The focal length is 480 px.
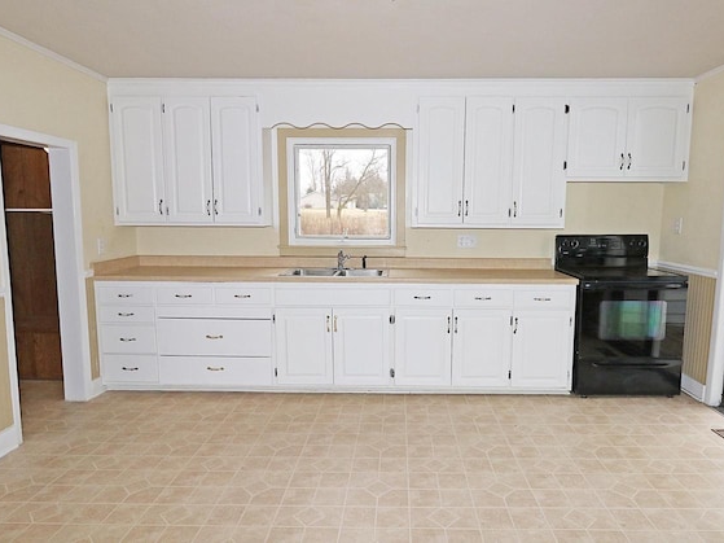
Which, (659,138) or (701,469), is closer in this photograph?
(701,469)

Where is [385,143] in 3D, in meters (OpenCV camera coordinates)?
(0.20, -1.08, 4.05)

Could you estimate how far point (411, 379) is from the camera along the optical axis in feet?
11.9

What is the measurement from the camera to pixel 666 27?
8.55 ft

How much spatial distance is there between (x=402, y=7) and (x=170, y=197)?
2406mm

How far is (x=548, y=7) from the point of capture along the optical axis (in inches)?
93.3

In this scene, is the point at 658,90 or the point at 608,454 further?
the point at 658,90

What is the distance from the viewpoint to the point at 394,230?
4130mm

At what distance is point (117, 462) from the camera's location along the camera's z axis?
274cm

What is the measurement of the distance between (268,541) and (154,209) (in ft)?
9.14

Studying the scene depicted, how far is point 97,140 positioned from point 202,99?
85 centimetres

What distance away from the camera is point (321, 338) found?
11.9 feet

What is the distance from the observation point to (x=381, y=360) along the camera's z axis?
3.63 metres

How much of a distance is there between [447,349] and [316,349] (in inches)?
38.8

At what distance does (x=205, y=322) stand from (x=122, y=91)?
6.31ft

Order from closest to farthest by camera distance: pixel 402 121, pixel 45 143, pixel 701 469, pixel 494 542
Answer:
pixel 494 542
pixel 701 469
pixel 45 143
pixel 402 121

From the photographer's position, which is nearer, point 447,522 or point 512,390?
point 447,522

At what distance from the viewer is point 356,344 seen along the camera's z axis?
3.62 metres

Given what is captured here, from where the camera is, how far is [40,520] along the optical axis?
2.23m

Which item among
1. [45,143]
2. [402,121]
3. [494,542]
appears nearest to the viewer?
[494,542]

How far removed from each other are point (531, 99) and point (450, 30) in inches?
49.3

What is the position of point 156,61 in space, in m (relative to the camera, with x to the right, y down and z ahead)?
(-1.42, -1.44, 3.36)

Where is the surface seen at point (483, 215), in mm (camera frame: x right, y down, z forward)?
(969, -442, 3784)
